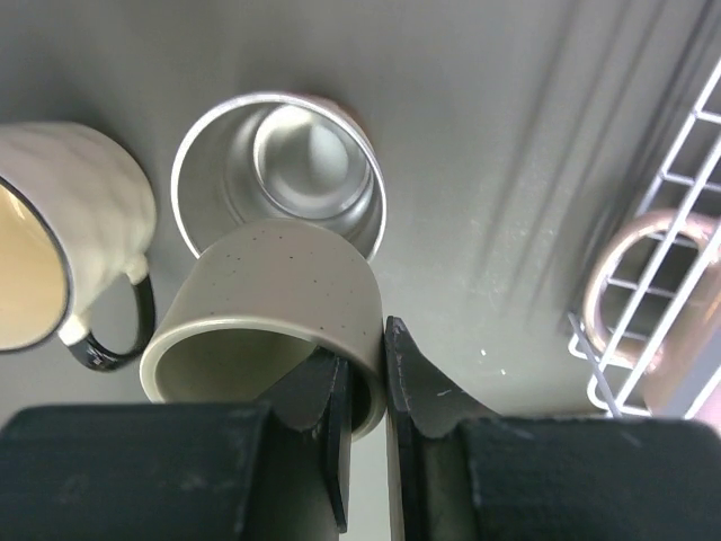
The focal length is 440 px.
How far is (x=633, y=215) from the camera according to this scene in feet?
0.79

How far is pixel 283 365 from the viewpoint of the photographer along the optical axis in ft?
0.52

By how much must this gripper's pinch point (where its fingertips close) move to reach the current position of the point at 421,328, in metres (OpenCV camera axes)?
(0.034, 0.017, 0.127)

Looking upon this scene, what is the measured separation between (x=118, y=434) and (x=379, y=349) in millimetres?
88

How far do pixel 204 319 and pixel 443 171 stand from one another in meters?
0.17

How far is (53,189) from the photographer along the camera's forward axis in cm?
17.0

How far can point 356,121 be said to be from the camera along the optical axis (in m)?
0.22

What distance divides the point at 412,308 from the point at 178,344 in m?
0.17

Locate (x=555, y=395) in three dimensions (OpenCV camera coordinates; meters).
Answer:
(0.128, 0.083, 0.295)

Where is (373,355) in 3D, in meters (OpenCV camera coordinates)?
(0.002, 0.022, 0.113)

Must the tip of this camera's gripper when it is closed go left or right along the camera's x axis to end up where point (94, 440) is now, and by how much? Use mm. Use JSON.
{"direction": "left", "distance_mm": 21}

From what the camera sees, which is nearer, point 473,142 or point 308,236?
point 308,236

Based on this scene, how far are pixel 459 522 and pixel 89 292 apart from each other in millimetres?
195

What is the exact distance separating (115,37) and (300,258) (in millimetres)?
177

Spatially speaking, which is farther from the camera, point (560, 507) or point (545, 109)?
point (545, 109)

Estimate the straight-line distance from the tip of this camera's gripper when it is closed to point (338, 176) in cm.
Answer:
11.3

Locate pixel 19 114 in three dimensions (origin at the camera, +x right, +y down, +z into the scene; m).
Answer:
(-0.182, -0.082, 0.228)

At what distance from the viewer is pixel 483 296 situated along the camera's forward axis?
0.868 feet

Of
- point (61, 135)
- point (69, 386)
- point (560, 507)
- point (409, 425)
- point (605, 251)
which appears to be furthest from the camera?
point (69, 386)

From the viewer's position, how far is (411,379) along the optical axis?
0.09 m

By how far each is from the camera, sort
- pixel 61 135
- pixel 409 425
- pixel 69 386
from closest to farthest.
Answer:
pixel 409 425, pixel 61 135, pixel 69 386

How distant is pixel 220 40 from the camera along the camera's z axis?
209 mm

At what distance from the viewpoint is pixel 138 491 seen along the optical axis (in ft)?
0.10

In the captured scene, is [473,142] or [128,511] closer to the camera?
[128,511]

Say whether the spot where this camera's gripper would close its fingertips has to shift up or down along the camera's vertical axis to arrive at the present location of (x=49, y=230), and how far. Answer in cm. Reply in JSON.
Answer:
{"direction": "up", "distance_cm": 3.4}

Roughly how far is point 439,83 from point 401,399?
0.588 feet

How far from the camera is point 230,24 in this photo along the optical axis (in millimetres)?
206
